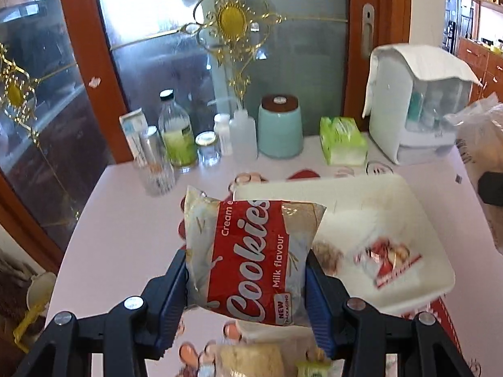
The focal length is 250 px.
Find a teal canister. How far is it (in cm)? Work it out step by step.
Position in the image: (280, 129)
Opposite edges: (280, 94), (280, 159)
Apparent size = 159 − 94 = 65 px
True size ≈ 15.7 cm
Depth = focal length × true size ÷ apparent size = 250 × 15.7 ÷ 65 = 60.4 cm
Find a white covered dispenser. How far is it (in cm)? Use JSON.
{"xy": [422, 108], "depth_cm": 46.9}
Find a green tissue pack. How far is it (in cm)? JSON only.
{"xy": [342, 141], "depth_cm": 53.0}
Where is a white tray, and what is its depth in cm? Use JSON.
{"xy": [430, 283], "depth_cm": 29.6}
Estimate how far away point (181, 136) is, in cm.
54.0
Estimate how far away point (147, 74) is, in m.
0.536
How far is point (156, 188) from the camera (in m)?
0.553
